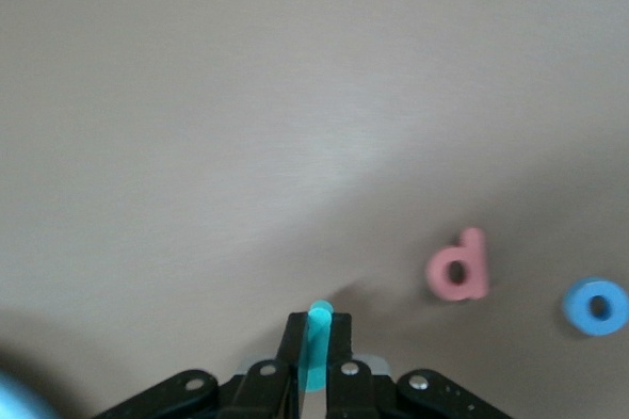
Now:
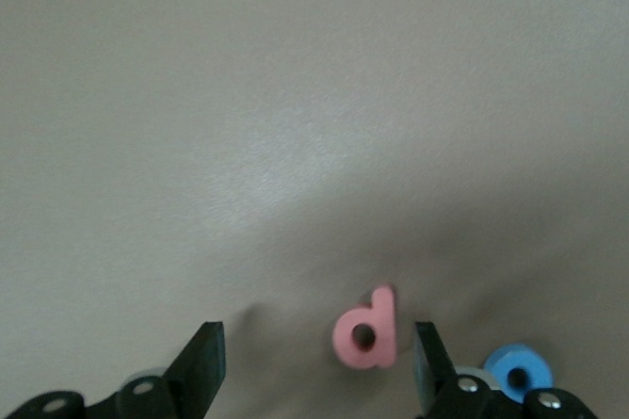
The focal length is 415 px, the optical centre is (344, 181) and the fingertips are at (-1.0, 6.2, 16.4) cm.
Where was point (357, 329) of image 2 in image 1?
[450, 265]
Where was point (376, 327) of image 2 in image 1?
[468, 263]
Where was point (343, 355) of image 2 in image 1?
[438, 290]
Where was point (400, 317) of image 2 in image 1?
[489, 253]
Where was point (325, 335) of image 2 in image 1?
[420, 272]
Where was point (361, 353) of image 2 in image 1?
[455, 287]
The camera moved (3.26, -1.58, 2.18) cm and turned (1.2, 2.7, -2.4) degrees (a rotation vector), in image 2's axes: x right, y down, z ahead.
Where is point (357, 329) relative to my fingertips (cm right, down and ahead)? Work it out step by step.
In image 1: (450, 265)
Lens distortion: small
With the camera's turn undone = (450, 265) rotated by (-1.2, -2.7, 2.4) degrees = (426, 277)
Shift in x = 426 - 357 = 69 px
Pixels from centre = 426 - 344 = 82 px
Depth = (focal length * move right - pixels from centre * move ahead) / shift = (415 * 3.26 - 82 * 2.18) / 69 = (1352.9 - 178.76) / 69 = 1174.14 / 69 = 17.0 cm
Right of the camera = (x - centre x) * depth / focal length = (357 - 344) * 17.0 / 415 = 0.5 cm
Down from the camera = (y - centre y) * depth / focal length = (329 - 181) * 17.0 / 415 = 6.1 cm
From the fingertips = (right, down, depth) - fingertips = (0.5, 6.1, 17.0) - (-1.0, 6.2, 16.4) = (1.5, -0.1, 0.6) cm
Between the fingers? maybe
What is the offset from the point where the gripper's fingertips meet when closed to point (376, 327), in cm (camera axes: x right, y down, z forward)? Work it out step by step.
In image 1: (468, 263)
Lens distortion: small
With the camera's turn undone = (468, 263) rotated by (-1.2, -2.7, 2.4) degrees = (444, 276)
Shift in x = 444 - 376 = 68 px
Pixels from centre = 444 - 344 = 100 px
Depth = (focal length * move right - pixels from centre * move ahead) / shift = (415 * 3.26 - 100 * 2.18) / 68 = (1352.9 - 218) / 68 = 1134.9 / 68 = 16.7 cm
Right of the camera = (x - centre x) * depth / focal length = (376 - 344) * 16.7 / 415 = 1.3 cm
Down from the camera = (y - centre y) * depth / focal length = (327 - 181) * 16.7 / 415 = 5.9 cm
From the fingertips = (right, down, depth) - fingertips = (1.3, 5.9, 16.7) - (-1.0, 6.2, 16.4) = (2.3, -0.3, 0.3) cm
Between the fingers? maybe
